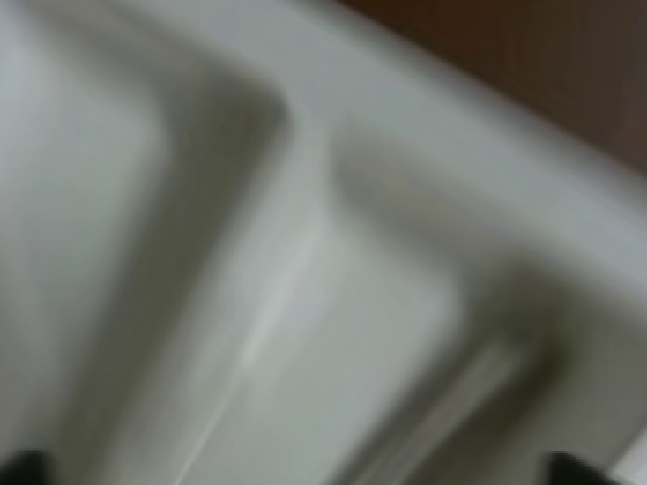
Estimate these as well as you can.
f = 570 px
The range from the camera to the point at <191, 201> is 17.3 cm.
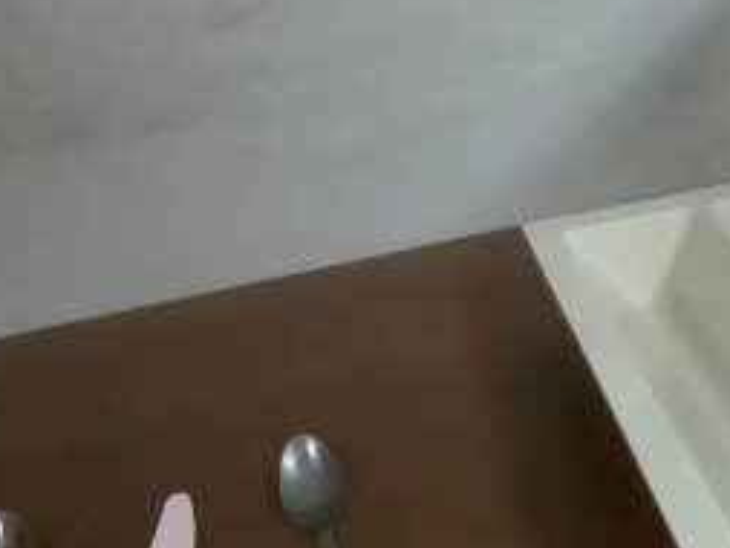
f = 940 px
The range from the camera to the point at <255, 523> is 40.0 cm.
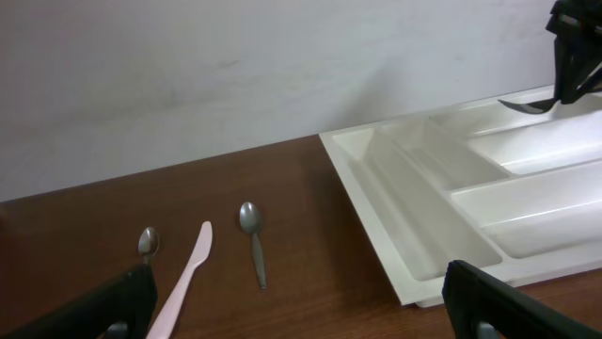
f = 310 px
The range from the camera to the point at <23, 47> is 50.2 cm.
